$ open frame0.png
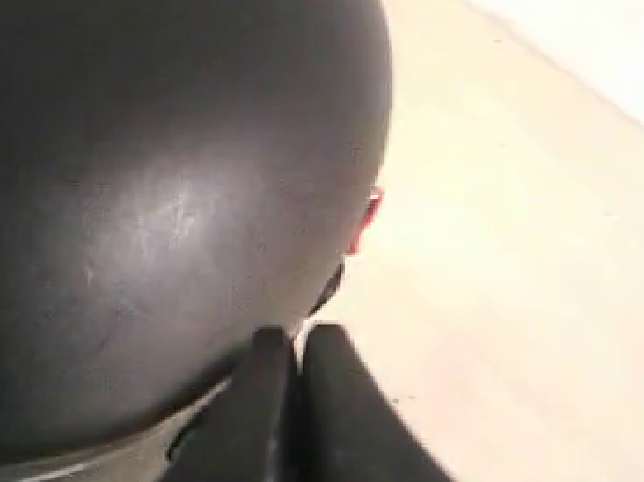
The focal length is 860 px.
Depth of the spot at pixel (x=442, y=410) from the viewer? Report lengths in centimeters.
57.4 centimeters.

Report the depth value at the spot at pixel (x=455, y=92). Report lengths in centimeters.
67.1 centimeters.

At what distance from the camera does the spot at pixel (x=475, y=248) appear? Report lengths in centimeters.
62.2 centimeters.

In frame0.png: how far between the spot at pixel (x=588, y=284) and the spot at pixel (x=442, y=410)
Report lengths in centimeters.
14.7 centimeters.

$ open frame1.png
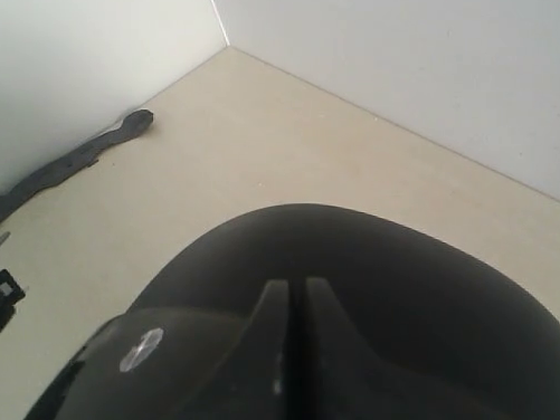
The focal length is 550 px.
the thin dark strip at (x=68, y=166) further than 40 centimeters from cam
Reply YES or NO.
YES.

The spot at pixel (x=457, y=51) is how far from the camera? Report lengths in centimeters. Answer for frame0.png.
68.7 centimeters.

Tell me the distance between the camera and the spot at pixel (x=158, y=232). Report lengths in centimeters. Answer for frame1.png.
71.4 centimeters.

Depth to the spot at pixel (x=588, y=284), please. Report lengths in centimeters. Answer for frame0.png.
62.8 centimeters.

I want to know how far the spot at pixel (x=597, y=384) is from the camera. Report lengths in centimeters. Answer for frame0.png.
60.0 centimeters.

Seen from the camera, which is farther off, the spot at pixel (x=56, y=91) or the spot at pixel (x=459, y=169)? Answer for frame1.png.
The spot at pixel (x=56, y=91).

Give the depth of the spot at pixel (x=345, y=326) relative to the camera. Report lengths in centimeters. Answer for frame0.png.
58.3 centimeters.

